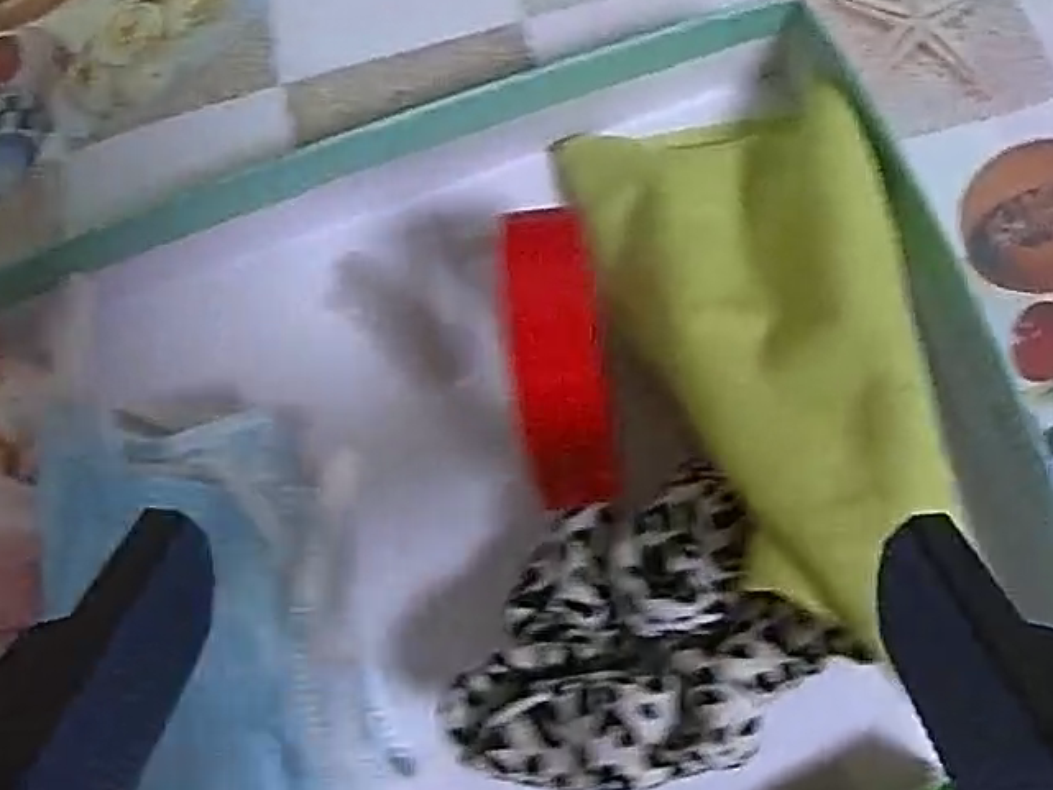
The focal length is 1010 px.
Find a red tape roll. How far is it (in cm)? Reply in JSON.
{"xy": [560, 388], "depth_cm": 16.9}
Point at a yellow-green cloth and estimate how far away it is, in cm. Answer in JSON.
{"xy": [766, 355], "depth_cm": 18.1}
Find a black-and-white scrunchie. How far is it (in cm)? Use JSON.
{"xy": [618, 667], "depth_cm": 17.0}
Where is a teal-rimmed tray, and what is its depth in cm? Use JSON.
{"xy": [257, 174], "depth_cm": 21.9}
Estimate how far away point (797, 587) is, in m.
0.151
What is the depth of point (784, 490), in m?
0.160
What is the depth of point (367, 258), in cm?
23.6
